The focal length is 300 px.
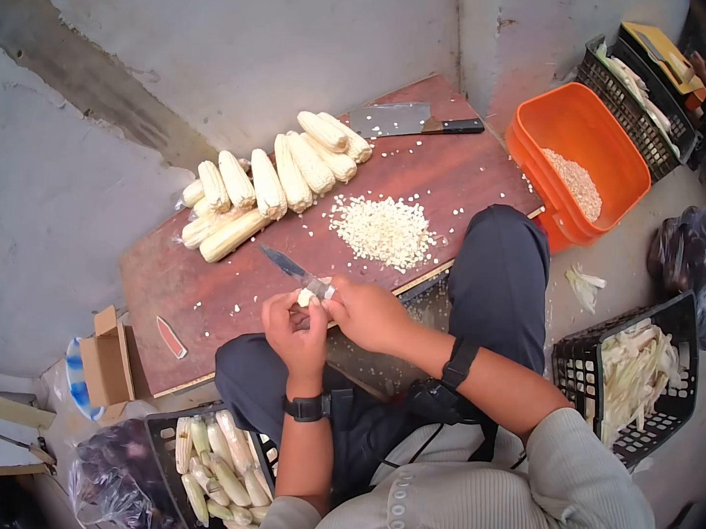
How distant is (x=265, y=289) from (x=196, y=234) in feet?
0.621

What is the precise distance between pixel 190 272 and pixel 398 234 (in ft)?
1.497

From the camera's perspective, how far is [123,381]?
693 millimetres

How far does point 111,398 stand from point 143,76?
0.968 m

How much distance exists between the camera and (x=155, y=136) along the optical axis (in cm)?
43.8

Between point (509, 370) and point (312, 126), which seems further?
point (312, 126)

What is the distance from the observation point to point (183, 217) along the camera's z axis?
2.071 ft

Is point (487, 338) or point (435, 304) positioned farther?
point (435, 304)

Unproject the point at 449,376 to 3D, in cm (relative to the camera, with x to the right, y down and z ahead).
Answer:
(10.5, 11.8, 29.0)

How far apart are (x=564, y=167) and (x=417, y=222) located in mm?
574

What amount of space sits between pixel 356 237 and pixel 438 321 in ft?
1.254

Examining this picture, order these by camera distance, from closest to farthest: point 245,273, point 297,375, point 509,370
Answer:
point 509,370 → point 297,375 → point 245,273

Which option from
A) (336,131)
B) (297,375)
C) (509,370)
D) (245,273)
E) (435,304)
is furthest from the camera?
(435,304)

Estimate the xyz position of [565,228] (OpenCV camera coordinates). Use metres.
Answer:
(0.442, -0.071, 0.497)

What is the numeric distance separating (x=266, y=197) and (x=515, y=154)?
1.697 ft

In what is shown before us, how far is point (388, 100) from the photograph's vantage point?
2.014 feet

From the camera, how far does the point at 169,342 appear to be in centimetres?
56.3

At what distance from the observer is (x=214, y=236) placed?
1.812ft

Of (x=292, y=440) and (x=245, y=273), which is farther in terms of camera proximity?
(x=245, y=273)

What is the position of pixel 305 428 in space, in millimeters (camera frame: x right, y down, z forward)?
(-59, 227, 363)

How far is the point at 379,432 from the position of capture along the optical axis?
0.436 meters

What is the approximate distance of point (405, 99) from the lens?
0.605m

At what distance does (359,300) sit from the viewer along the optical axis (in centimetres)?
33.6
